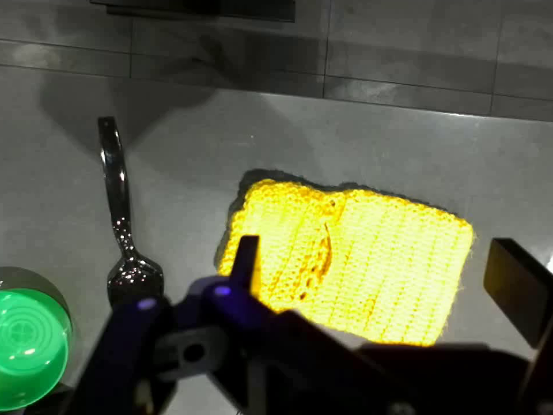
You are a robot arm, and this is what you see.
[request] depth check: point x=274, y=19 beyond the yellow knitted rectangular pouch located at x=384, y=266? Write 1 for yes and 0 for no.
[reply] 1
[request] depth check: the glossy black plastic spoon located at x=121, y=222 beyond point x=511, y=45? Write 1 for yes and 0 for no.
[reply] 0
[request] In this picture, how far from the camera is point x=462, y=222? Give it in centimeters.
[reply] 47.9
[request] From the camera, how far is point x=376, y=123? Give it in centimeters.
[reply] 47.5
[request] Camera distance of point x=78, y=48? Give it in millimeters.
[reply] 1274
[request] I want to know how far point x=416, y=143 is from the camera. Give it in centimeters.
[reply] 48.2
